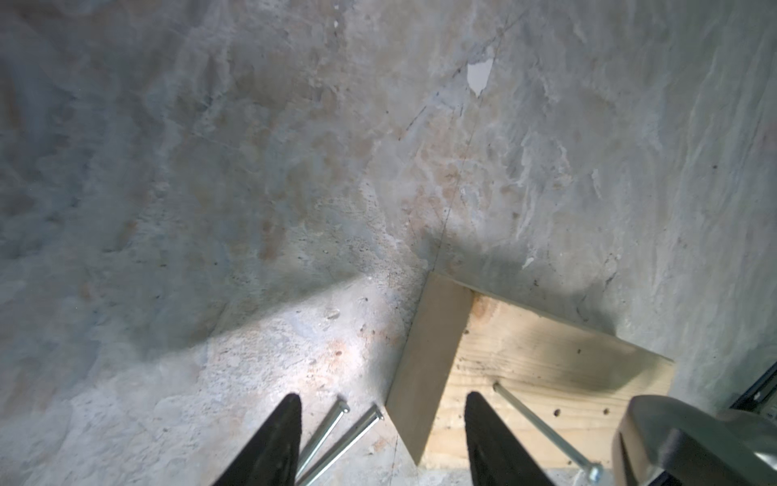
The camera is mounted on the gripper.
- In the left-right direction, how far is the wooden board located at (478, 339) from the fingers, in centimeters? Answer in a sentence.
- The side offset from the fingertips to the wooden board located at (478, 339) works out to 4.4 cm to the right.
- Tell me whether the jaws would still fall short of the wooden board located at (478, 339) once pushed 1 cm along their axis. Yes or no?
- yes
